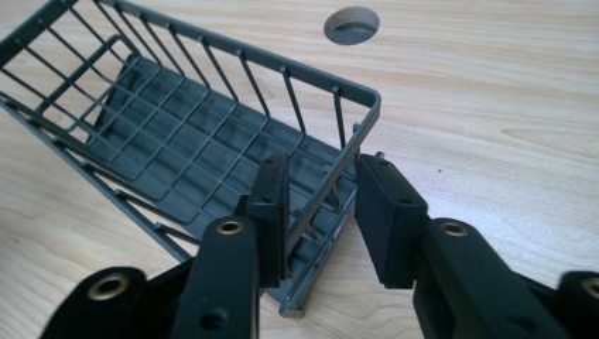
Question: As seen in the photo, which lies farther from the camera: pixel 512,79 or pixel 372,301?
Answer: pixel 512,79

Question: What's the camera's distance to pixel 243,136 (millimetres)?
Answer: 242 mm

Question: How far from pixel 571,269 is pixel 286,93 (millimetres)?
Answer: 219 mm

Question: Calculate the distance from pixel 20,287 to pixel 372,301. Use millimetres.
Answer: 262 mm

